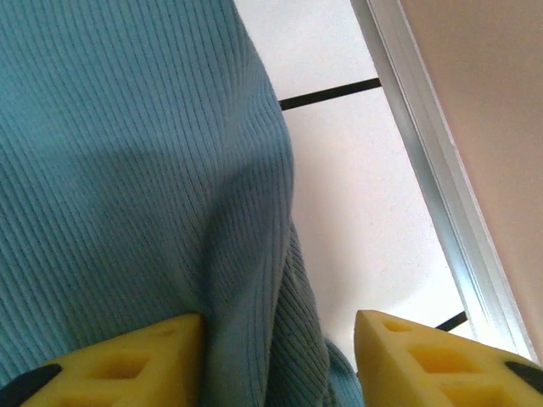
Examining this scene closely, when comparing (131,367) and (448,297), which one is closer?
(131,367)

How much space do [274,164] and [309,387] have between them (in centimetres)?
5.9

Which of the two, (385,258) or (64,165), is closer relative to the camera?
(64,165)

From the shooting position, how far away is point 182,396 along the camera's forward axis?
2.96 inches

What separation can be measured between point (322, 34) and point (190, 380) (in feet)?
0.419

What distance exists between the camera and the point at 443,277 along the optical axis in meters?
0.133

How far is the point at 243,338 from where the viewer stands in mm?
76

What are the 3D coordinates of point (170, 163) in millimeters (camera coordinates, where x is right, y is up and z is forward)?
(-26, 11, 87)

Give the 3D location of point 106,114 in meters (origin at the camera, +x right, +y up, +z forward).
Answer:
(-0.042, 0.023, 0.084)

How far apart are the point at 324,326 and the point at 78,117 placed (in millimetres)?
98

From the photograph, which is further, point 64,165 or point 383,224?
point 383,224

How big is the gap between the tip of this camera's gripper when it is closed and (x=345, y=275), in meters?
0.038

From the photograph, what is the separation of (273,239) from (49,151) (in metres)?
0.059

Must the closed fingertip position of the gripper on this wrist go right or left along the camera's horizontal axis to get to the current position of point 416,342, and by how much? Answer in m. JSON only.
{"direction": "right", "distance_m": 0.029}

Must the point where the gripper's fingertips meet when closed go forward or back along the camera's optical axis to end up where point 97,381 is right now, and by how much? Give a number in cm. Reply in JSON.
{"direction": "back", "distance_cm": 3.4}

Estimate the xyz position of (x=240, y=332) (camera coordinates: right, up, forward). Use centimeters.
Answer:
(-0.7, -2.9, 7.8)

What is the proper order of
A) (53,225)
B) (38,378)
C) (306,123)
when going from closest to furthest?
(38,378), (53,225), (306,123)

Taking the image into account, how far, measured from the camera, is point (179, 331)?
3.08 inches

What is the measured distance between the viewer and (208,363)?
0.279 ft

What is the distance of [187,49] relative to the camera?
8.7 centimetres

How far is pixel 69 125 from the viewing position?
0.083 metres

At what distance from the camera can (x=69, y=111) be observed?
8.3cm

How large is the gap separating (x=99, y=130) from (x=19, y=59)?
0.082 feet

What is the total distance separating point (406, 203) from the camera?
133mm

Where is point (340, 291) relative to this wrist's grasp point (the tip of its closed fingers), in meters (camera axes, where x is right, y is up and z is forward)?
(0.023, 0.004, 0.026)

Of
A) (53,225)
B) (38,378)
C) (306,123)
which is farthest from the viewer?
(306,123)
